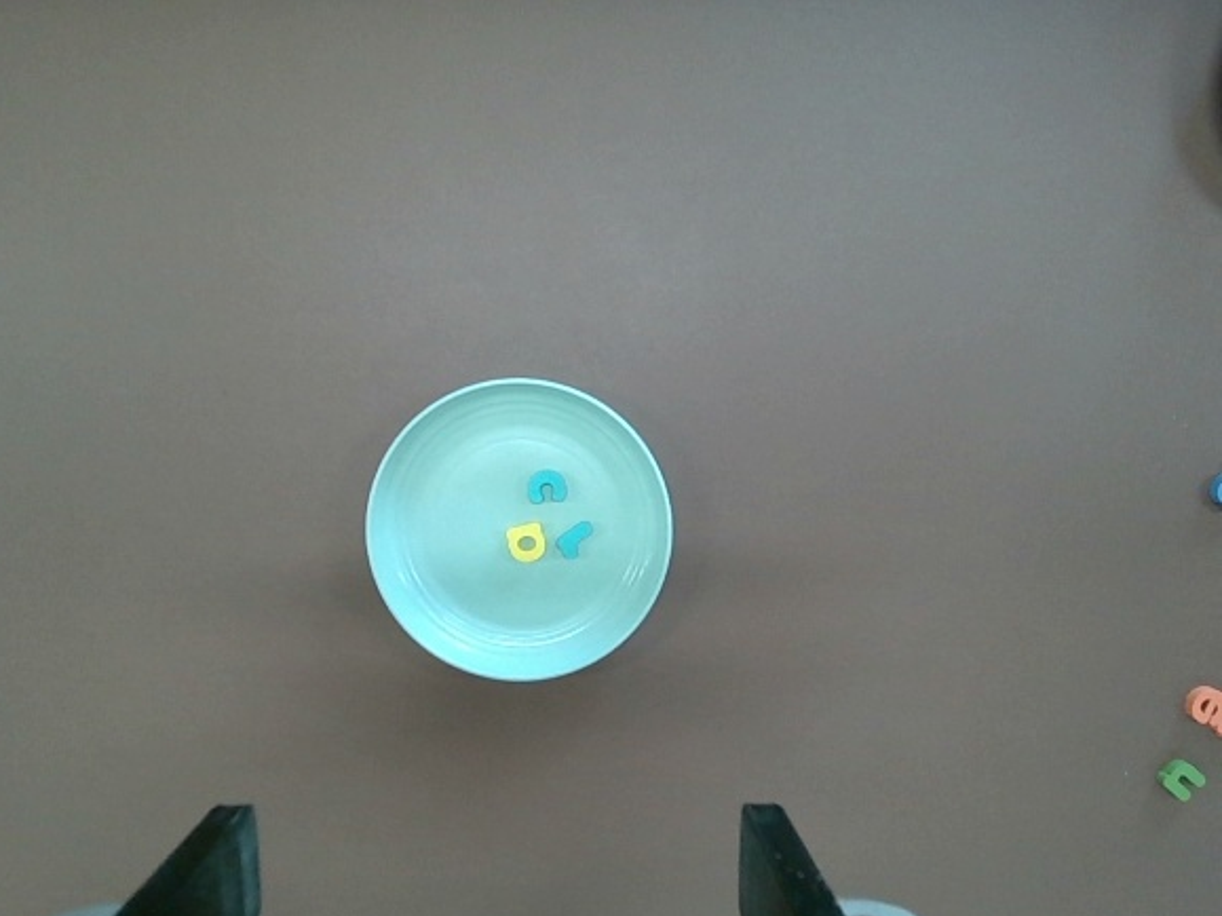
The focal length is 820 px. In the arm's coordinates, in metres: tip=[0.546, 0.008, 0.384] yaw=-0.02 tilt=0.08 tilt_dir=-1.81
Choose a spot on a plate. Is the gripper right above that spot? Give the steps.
Plate: pixel (520, 516)
Spot straight below the gripper: (548, 508)
Error right in the image ≈ -0.019 m
Error up in the image ≈ -0.004 m
Image right, in the arm's axes = (cos(yaw), sin(yaw)) = (cos(-0.02), sin(-0.02)) = (1.000, -0.020)
Image up, in the arm's axes = (-sin(yaw), cos(yaw)) = (0.020, 1.000)
Move = error right * image right + error up * image up = -0.019 * (1.000, -0.020) + (-0.004) * (0.020, 1.000) = (-0.019, -0.004) m
New position = tip + move = (0.546, 0.008) + (-0.019, -0.004) = (0.527, 0.004) m
Length of the move = sqrt((-0.019)^2 + (-0.004)^2) = 0.019 m
Lined up (within 0.02 m)? 0.019 < 0.02, so yes
